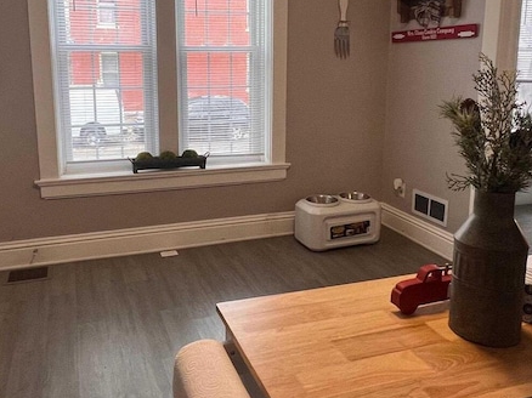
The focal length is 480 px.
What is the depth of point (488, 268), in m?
1.043
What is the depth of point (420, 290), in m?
1.227
